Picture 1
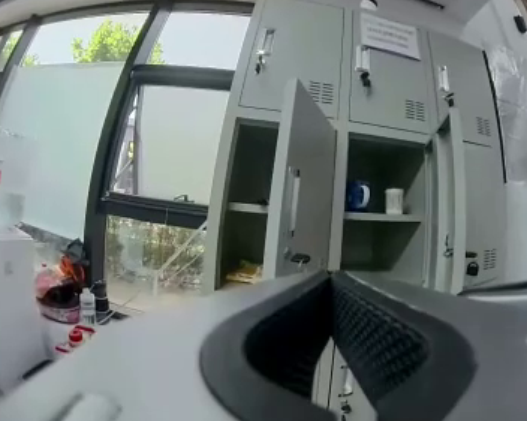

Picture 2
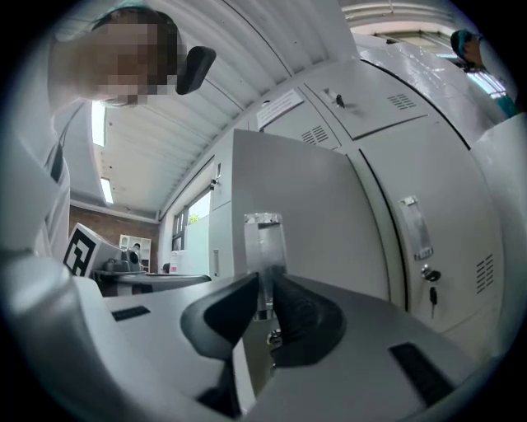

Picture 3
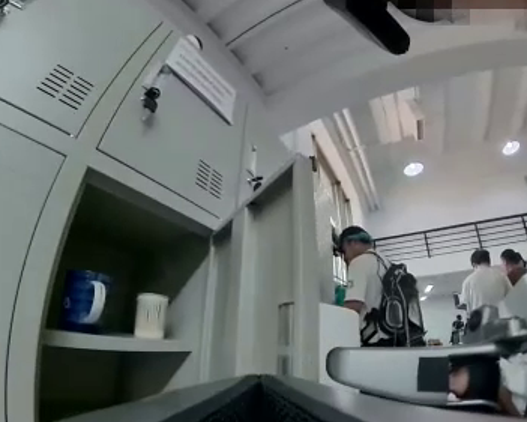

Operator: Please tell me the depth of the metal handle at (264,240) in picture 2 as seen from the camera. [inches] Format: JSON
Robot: {"value_in": 4.8}
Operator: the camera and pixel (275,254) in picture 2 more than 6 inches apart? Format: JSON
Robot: {"value": false}
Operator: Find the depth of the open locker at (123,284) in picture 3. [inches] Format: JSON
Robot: {"value_in": 22.4}
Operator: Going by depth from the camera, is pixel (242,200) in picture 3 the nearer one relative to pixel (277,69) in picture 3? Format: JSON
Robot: {"value": true}
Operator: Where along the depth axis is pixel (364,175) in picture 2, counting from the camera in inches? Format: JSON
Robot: {"value_in": 8.5}
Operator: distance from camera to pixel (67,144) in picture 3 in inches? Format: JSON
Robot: {"value_in": 9.6}
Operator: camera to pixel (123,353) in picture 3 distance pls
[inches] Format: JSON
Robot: {"value_in": 19.2}
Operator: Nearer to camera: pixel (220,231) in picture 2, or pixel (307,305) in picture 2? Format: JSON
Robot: {"value": "pixel (307,305) in picture 2"}
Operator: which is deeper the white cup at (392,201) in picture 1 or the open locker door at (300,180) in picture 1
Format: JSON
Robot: {"value": "white cup"}
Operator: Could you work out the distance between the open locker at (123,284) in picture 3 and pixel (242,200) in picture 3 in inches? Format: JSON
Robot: {"value_in": 16.7}
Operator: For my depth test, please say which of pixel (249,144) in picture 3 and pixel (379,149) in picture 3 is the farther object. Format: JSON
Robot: {"value": "pixel (379,149) in picture 3"}
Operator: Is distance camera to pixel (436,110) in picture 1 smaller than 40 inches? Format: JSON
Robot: {"value": true}
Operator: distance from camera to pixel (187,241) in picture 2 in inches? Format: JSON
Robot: {"value_in": 100.0}
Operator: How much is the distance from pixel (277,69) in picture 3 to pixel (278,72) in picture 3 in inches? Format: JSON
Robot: {"value_in": 1.2}
